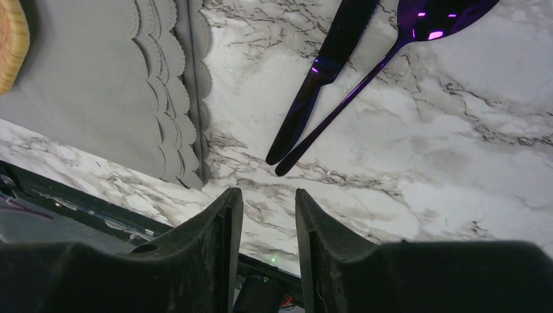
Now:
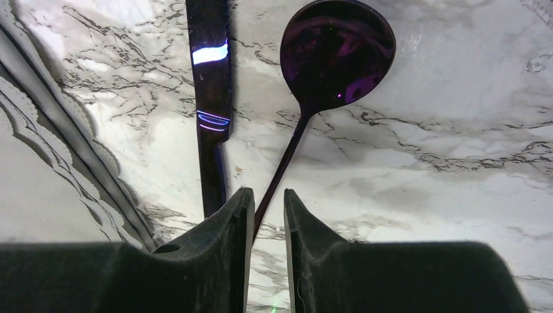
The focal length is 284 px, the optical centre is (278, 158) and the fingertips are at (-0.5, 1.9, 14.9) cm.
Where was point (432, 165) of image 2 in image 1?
[481, 135]
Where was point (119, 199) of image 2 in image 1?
[195, 120]
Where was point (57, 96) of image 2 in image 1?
[192, 13]
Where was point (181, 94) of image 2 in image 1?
[309, 36]
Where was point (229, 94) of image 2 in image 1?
[353, 46]
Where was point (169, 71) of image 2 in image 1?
[309, 15]
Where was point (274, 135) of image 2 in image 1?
[369, 87]
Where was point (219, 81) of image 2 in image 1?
[350, 34]
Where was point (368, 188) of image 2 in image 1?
[424, 146]
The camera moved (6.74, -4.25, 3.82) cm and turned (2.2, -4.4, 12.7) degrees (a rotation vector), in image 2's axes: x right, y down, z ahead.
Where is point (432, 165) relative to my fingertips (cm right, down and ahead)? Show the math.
Same point in image 1: (481, 135)
Lens distortion: small
Corrected for the turn = (481, 135) rotated by (-2.2, 4.4, -12.7) degrees = (505, 96)
Shift in x = 505 - 432 = 73 px
Pixels from centre = 505 - 278 = 227 px
Depth = (focal length × move right - pixels from centre × move ahead) / shift = (284 × 6.74 - 227 × 3.82) / 73 = (1914.16 - 867.14) / 73 = 1047.02 / 73 = 14.3 cm
Right of the camera = (x - centre x) × depth / focal length = (432 - 278) × 14.3 / 284 = 7.8 cm
Down from the camera = (y - centre y) × depth / focal length = (165 - 158) × 14.3 / 284 = 0.4 cm
Offset = (right, down, depth) - fingertips = (7.8, 0.4, 14.3) - (-0.5, 1.9, 14.9) = (8.3, -1.5, -0.6) cm
Between the fingers? no
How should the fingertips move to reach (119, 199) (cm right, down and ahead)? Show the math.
Same point in image 1: (195, 120)
Lens distortion: small
Corrected for the turn = (195, 120) rotated by (-2.2, 4.4, -12.7) degrees = (213, 148)
Shift in x = 213 - 119 = 94 px
Pixels from centre = 213 - 278 = -65 px
Depth = (focal length × move right - pixels from centre × move ahead) / shift = (284 × 6.74 - (-65) × 3.82) / 94 = (1914.16 - (-248.3)) / 94 = 2162.46 / 94 = 23.0 cm
Right of the camera = (x - centre x) × depth / focal length = (119 - 278) × 23.0 / 284 = -12.9 cm
Down from the camera = (y - centre y) × depth / focal length = (199 - 158) × 23.0 / 284 = 3.3 cm
Offset = (right, down, depth) - fingertips = (-12.9, 3.3, 23.0) - (-0.5, 1.9, 14.9) = (-12.4, 1.4, 8.1) cm
Between the fingers? no
